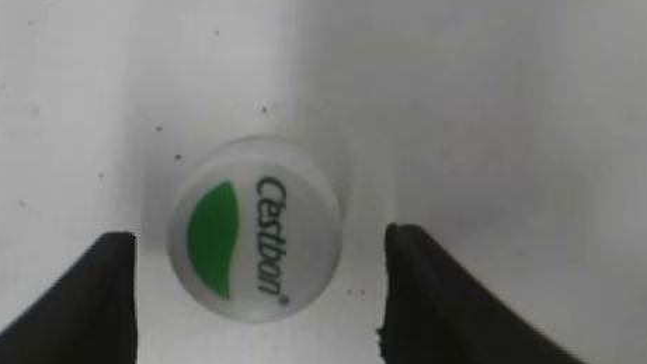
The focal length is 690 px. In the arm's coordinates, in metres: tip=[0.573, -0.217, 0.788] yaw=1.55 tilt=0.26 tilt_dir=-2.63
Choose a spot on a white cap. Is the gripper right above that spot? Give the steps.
White cap: pixel (253, 229)
Where the gripper would land: (260, 285)
Offset right in the picture ≈ 0.000 m
Offset up in the picture ≈ 0.013 m
Picture right, in the arm's axes = (cos(yaw), sin(yaw)) = (cos(1.55), sin(1.55)) = (0.021, 1.000)
Picture up, in the arm's axes = (-sin(yaw), cos(yaw)) = (-1.000, 0.021)
Move = offset right * picture right + offset up * picture up = 0.000 * (0.021, 1.000) + 0.013 * (-1.000, 0.021) = (-0.013, 0.000) m
New position = tip + move = (0.573, -0.217) + (-0.013, 0.000) = (0.560, -0.217) m
Length of the move = sqrt((-0.013)^2 + 0.000^2) = 0.013 m
Lined up (within 0.02 m)? 0.013 < 0.02, so yes
